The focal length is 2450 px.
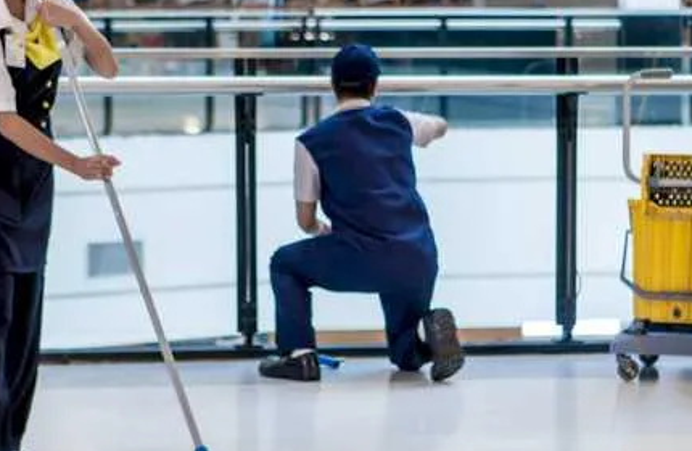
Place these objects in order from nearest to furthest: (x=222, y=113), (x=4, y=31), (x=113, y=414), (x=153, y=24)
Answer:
(x=4, y=31) < (x=113, y=414) < (x=222, y=113) < (x=153, y=24)

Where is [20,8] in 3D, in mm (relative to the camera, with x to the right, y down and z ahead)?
(-794, -527, 5974)

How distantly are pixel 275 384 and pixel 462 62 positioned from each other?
8.70m

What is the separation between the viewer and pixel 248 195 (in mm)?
8715

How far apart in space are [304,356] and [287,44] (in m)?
10.8

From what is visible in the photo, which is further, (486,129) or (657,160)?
(486,129)

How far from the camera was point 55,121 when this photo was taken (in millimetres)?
10537

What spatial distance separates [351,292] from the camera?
809cm

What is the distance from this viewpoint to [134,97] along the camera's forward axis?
10.1 metres

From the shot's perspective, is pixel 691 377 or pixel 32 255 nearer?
pixel 32 255

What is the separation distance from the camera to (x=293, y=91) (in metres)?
8.44

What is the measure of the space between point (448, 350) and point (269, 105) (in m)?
1.58

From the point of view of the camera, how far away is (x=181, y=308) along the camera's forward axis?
912 cm

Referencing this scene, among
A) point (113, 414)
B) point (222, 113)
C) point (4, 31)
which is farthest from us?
point (222, 113)

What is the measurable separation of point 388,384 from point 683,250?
1.03m

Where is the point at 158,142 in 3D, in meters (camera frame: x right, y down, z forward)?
(-0.76, -0.34, 9.97)

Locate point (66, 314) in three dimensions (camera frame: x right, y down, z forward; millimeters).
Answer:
(-1003, 321, 8833)

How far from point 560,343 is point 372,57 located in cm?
139

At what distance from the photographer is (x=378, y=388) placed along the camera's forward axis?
778 cm

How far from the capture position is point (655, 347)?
7.82 meters

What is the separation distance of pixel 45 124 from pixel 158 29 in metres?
11.9

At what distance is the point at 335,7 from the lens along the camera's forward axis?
26.2 metres

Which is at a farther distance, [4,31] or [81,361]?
[81,361]
